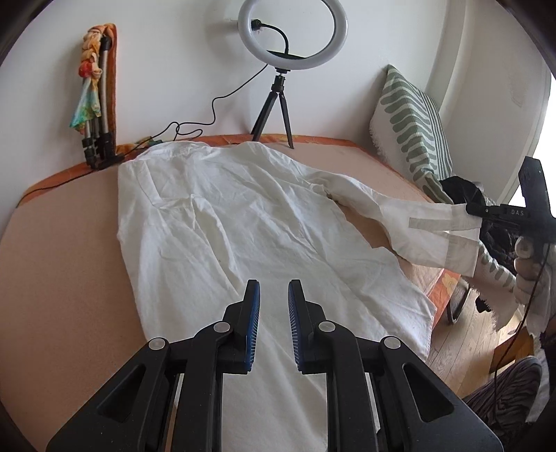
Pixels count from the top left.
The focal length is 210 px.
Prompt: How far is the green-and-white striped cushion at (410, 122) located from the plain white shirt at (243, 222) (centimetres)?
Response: 80.6 centimetres

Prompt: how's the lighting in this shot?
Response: bright and even

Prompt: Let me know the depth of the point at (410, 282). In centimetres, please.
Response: 27.9 centimetres

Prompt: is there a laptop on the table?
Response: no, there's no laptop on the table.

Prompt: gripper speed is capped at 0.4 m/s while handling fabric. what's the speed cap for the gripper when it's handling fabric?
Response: 0.4 m/s

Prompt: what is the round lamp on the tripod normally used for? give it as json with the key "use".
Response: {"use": "giving even light for photos or video"}

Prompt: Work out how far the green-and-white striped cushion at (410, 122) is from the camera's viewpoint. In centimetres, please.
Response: 64.7 centimetres

